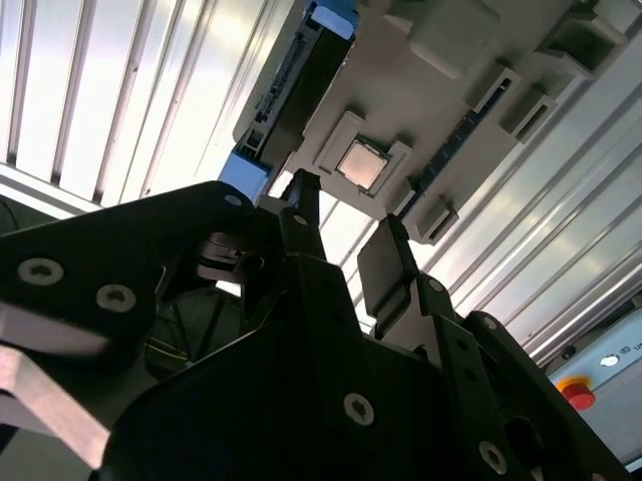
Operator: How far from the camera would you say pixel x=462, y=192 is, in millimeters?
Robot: Roughly 351 millimeters from the viewpoint.
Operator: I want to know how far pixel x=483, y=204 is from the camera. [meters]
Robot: About 0.364 meters from the camera.
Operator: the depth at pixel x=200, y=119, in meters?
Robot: Maybe 0.335 meters.
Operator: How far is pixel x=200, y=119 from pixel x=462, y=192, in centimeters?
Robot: That's roughly 23.6 centimeters.
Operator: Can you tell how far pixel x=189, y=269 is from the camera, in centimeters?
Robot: I'd say 10.3 centimeters.
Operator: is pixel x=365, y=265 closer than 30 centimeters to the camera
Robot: yes
